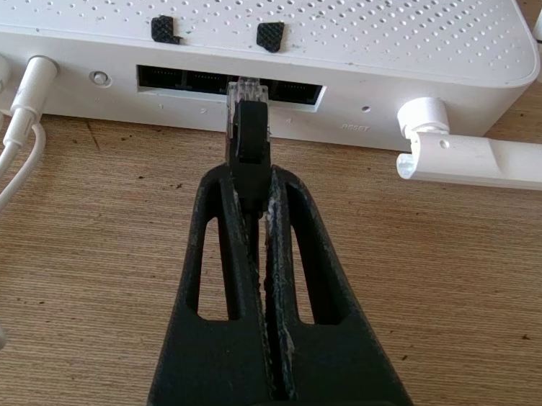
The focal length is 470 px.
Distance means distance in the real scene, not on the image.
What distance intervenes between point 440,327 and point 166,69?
106 mm

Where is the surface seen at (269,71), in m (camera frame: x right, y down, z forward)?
(-0.001, -0.037, 0.132)

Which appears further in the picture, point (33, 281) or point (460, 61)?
point (460, 61)

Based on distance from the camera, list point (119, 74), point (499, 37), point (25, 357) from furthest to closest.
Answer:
point (499, 37) → point (119, 74) → point (25, 357)

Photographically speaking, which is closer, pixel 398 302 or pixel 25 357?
pixel 25 357

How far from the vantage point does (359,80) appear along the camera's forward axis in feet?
0.448

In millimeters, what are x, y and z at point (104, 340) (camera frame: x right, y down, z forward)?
(-42, 35, 114)

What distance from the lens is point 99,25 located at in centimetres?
12.3

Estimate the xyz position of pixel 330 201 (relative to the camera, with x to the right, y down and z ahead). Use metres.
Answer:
(0.018, -0.001, 0.151)

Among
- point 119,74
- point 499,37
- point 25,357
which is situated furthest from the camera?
point 499,37

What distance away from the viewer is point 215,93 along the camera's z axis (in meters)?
0.141

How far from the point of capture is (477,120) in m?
0.153

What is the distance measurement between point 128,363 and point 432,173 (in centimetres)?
9.5

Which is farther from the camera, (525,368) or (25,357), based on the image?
(525,368)

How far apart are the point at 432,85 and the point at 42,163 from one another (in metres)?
0.116

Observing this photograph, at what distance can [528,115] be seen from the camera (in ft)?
0.619

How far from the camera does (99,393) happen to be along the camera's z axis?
10.8cm

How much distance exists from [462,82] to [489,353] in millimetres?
75

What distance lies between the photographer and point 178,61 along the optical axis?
0.419ft

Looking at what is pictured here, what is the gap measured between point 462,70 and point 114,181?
10.6 centimetres

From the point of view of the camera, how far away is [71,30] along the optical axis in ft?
0.394

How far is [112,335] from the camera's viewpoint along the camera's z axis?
0.377ft

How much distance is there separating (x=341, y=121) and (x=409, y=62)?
2.5cm
